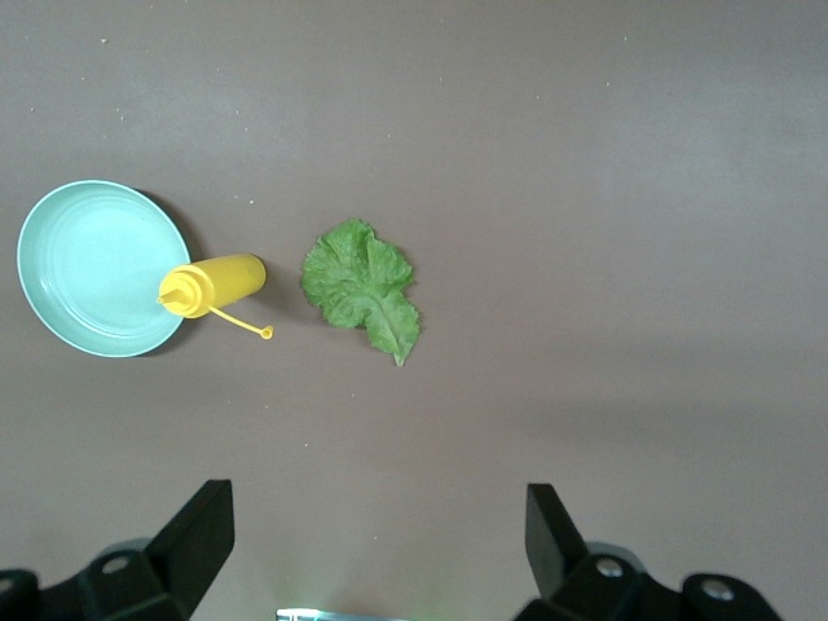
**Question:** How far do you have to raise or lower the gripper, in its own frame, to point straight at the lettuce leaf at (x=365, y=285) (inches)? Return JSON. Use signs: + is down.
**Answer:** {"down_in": -1.7}

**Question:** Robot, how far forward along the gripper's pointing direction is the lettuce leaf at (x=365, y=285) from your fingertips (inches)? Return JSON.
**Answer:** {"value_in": 15.7}

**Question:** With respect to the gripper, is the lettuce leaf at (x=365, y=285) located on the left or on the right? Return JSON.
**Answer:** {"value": "left"}

